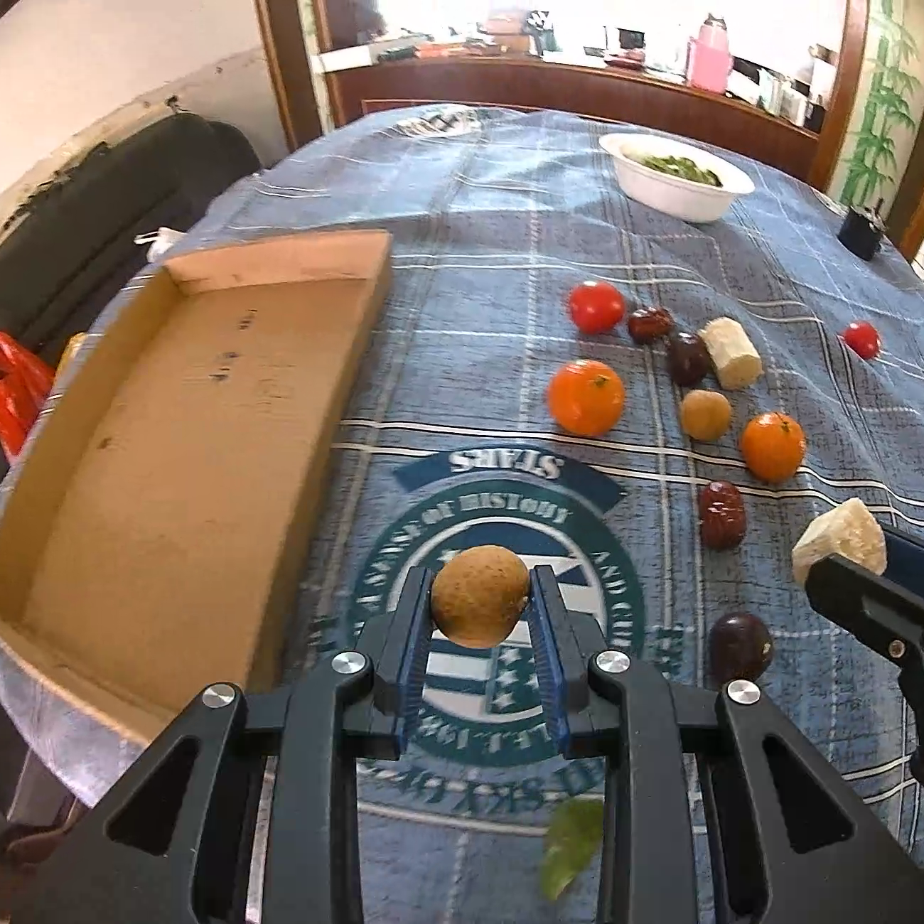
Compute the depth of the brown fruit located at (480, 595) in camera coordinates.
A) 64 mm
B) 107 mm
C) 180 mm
B
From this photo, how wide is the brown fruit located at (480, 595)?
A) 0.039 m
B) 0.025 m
B
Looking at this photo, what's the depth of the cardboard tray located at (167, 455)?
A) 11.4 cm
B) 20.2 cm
B
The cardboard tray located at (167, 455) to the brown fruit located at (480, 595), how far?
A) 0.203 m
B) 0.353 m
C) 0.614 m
A
